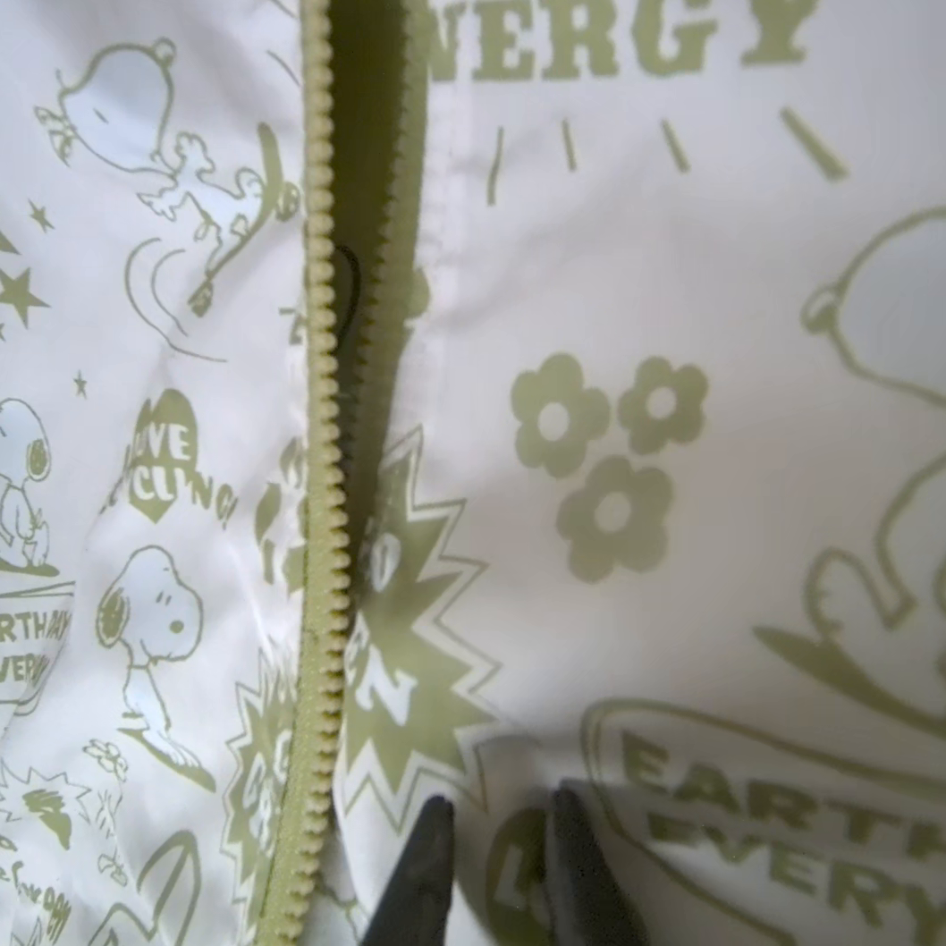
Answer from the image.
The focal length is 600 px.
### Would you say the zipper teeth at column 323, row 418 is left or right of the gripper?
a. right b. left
b

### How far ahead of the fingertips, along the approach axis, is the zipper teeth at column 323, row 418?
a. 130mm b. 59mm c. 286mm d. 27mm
d

